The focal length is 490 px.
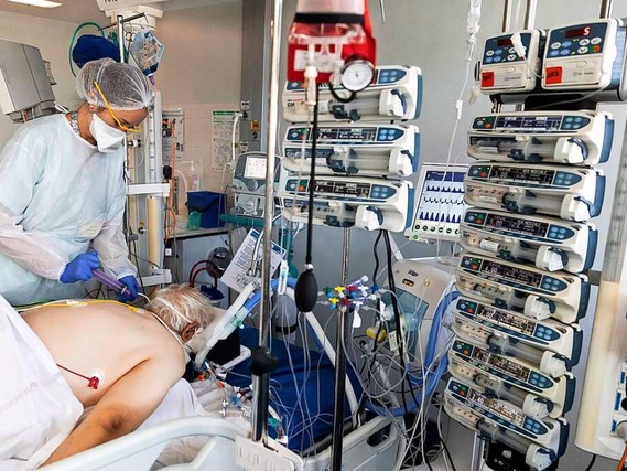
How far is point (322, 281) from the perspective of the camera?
3271mm

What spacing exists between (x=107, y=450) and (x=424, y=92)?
7.21 ft

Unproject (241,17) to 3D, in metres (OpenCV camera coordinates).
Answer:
(-0.52, -1.58, 3.56)

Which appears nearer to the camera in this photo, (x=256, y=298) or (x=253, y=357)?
(x=253, y=357)

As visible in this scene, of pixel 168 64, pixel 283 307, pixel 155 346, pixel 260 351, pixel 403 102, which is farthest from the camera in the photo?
pixel 168 64

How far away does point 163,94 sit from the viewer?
4456mm

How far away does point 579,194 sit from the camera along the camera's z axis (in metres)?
1.24

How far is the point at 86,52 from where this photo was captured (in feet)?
8.28

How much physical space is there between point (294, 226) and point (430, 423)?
118 centimetres

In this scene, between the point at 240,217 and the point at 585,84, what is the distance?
181 cm

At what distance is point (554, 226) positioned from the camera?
129cm

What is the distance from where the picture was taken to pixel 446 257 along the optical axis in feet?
6.79

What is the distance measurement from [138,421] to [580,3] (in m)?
2.38

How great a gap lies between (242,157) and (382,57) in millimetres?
989

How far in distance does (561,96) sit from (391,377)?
51.7 inches

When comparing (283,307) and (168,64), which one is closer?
(283,307)

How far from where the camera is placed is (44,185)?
209cm

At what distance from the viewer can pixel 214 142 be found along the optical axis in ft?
13.1

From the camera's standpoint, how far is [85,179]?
222cm

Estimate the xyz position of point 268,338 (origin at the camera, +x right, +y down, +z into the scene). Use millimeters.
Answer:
(-107, 241, 1160)

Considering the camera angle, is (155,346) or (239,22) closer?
(155,346)

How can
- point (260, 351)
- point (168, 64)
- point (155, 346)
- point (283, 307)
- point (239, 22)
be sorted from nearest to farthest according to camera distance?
point (260, 351) < point (155, 346) < point (283, 307) < point (239, 22) < point (168, 64)

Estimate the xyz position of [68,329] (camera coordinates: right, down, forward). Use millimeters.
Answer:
(-782, 300, 1563)
